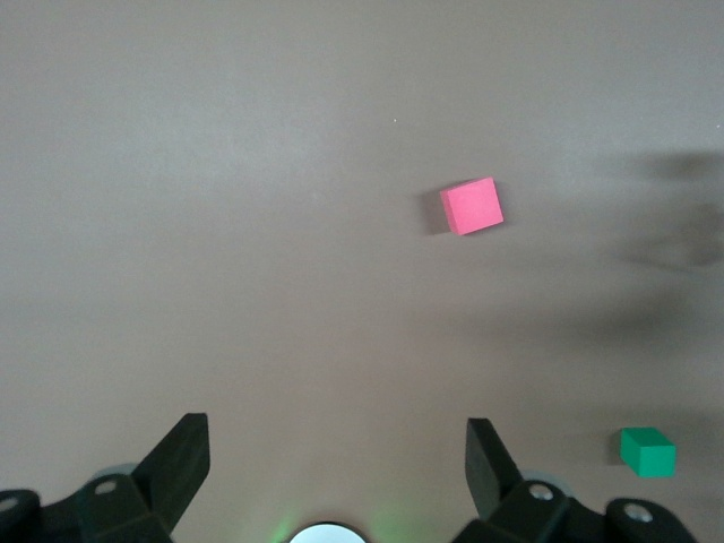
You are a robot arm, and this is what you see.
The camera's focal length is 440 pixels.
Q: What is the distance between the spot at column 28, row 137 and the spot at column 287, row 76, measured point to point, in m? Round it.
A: I get 0.38 m.
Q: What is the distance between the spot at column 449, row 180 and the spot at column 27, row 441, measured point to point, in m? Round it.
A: I get 0.78 m.
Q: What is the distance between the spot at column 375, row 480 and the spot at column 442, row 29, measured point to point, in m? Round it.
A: I get 0.67 m.
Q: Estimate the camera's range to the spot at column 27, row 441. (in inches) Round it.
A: Its depth is about 28 in.
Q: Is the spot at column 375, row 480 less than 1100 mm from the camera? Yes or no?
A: Yes.
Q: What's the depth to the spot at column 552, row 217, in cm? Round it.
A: Maybe 61 cm.
